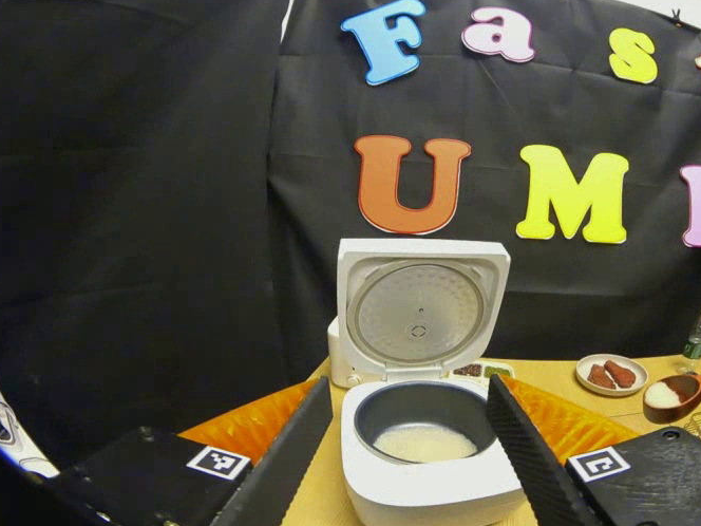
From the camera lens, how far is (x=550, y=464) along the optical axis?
0.066m

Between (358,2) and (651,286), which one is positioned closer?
(651,286)

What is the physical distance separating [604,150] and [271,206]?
37.86 inches

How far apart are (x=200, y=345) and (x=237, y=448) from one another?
80.5 cm

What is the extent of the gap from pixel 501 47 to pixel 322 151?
62.2cm

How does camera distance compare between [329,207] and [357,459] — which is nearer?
[357,459]

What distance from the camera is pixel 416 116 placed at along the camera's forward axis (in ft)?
2.681

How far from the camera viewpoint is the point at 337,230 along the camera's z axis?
92.2 centimetres

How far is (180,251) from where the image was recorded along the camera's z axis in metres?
0.729

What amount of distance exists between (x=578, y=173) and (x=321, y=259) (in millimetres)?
760

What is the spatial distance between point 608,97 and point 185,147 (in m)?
1.126

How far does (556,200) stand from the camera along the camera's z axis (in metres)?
0.749

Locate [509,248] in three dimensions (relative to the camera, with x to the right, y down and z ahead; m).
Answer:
(0.414, -0.039, 0.811)

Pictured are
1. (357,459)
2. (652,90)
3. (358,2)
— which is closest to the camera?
(357,459)

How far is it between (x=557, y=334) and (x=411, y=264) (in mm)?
680

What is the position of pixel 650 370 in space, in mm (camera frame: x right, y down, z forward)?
(736, 344, 563)

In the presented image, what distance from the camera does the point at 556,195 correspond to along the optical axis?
29.40 inches

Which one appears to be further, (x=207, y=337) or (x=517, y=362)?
(x=207, y=337)

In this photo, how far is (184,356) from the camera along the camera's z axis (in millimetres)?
753

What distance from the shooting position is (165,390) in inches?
27.73

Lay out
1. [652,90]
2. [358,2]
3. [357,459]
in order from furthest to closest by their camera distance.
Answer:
[358,2] → [652,90] → [357,459]

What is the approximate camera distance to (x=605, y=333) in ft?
2.468

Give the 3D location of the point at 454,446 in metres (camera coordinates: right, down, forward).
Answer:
(0.136, 0.316, 0.418)
